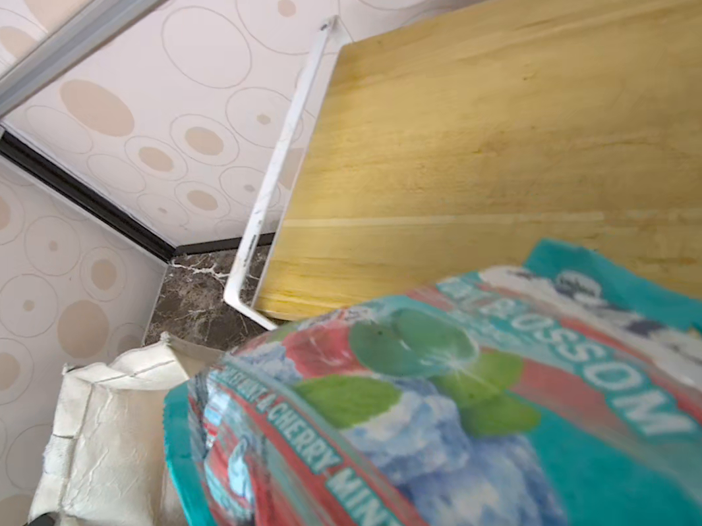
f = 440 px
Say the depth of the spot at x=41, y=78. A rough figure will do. 20 in or so.
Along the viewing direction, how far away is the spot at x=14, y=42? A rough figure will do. Roughly 20 in.
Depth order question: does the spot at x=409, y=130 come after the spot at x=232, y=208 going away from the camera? No
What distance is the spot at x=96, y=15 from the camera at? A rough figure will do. I'd say 16 in.
